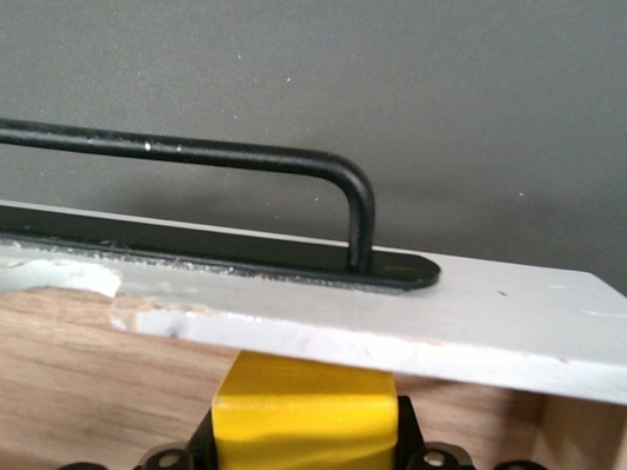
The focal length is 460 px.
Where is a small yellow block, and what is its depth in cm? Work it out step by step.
Position in the image: (305, 430)
Edges: (217, 448), (393, 448)
Size in the image = 393 − 217 = 176 px
Real size ≈ 4.8 cm
Distance = focal length × real size / size in the image = 460 × 4.8 / 176 = 12.5 cm
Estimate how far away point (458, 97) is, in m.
0.254
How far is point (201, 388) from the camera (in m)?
0.182
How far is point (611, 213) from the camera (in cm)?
26.5
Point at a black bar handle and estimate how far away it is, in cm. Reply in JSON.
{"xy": [328, 167], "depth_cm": 12.2}
